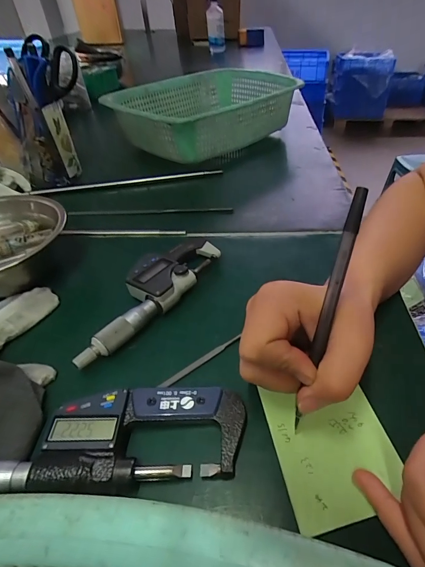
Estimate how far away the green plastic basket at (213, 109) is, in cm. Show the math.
Edge pixels: (120, 126), (303, 82)
True size ≈ 31.6 cm
Apparent size = √((303 − 120)² + (126 − 82)²) = 188 px
Focal length ≈ 340 px
Distance from the camera = focal length × true size / apparent size = 340 × 31.6 / 188 = 57.1 cm
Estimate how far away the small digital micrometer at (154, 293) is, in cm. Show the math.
Edge pixels: (200, 238), (77, 368)
True size ≈ 15.0 cm
Apparent size = √((200 − 77)² + (368 − 238)²) = 179 px
Distance from the camera = focal length × true size / apparent size = 340 × 15.0 / 179 = 28.5 cm
